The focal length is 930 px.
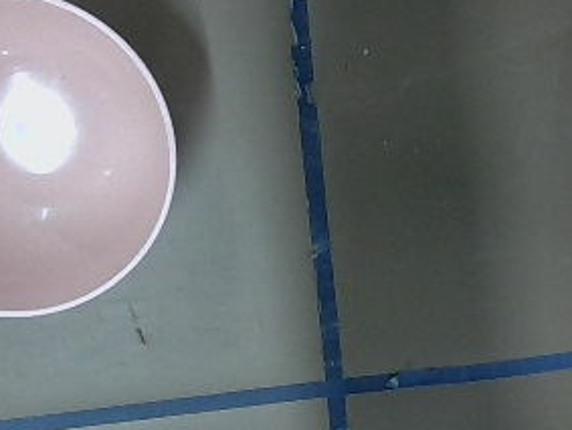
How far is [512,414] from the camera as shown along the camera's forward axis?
53.4 centimetres

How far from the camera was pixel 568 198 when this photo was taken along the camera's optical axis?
0.501 meters

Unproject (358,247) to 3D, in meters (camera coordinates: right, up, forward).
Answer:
(0.038, -0.017, 0.501)

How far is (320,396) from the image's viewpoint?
0.523 meters

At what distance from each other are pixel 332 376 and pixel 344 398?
0.015 m

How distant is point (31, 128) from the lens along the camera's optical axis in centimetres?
46.3

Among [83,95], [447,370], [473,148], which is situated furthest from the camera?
[447,370]

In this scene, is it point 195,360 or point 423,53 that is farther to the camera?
point 195,360

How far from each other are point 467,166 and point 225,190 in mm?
127

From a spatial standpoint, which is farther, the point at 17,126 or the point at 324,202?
the point at 324,202

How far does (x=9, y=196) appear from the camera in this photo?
1.545ft

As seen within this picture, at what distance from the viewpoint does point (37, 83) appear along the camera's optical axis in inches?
18.00

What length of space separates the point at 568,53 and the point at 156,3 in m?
0.211

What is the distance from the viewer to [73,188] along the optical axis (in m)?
0.470

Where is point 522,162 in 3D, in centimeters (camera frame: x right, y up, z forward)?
(12.3, 2.8, 49.4)

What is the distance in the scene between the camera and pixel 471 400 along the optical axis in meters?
0.530

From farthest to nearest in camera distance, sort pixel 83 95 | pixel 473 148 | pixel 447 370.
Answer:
1. pixel 447 370
2. pixel 473 148
3. pixel 83 95

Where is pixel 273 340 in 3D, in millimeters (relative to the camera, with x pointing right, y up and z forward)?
(-7, -68, 512)

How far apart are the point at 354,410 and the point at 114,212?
178 mm

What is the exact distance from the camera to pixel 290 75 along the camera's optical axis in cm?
47.3

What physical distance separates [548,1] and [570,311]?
16.9 centimetres

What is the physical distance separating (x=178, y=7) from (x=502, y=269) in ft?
0.724
